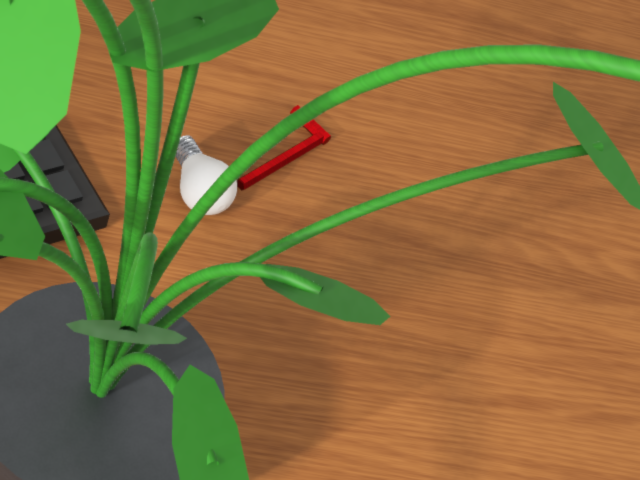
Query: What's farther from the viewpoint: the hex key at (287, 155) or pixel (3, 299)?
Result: The hex key at (287, 155).
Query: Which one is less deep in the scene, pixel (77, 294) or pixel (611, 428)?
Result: Pixel (77, 294).
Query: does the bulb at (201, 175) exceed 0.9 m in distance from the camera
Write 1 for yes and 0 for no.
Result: 0
